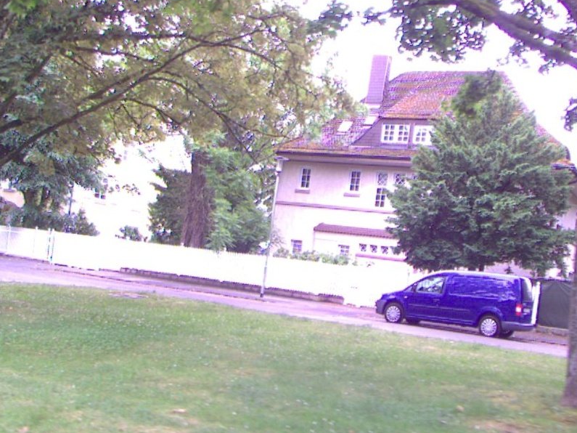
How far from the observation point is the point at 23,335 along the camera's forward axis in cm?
1061

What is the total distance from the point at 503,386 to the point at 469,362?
7.92 ft

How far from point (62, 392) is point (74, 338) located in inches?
141

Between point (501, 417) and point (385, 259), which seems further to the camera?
point (385, 259)

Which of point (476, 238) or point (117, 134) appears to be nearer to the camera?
point (117, 134)

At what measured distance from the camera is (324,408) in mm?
6913

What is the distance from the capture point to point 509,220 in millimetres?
23859

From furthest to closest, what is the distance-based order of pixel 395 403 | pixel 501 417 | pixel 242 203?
pixel 242 203 → pixel 395 403 → pixel 501 417

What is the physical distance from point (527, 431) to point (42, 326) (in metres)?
8.15

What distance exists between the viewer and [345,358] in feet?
34.1

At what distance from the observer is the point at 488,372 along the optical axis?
32.9ft

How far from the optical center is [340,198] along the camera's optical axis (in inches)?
1453

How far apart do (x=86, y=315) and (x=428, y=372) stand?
695cm

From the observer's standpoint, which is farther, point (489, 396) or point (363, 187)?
point (363, 187)

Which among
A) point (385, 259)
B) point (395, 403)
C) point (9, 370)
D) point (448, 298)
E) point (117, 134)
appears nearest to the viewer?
point (395, 403)

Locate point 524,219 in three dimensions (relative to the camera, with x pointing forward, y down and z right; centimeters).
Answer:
(2382, 10, 798)

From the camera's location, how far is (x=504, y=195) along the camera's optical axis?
987 inches

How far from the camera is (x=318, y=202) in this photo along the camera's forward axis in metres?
37.6

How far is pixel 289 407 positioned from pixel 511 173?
19.5m

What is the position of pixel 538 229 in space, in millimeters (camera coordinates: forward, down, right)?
(25851, 435, 9214)

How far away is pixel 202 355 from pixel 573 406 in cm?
511

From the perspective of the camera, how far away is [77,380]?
803 cm

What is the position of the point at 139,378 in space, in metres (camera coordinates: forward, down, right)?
(8.18, 1.79, -1.69)
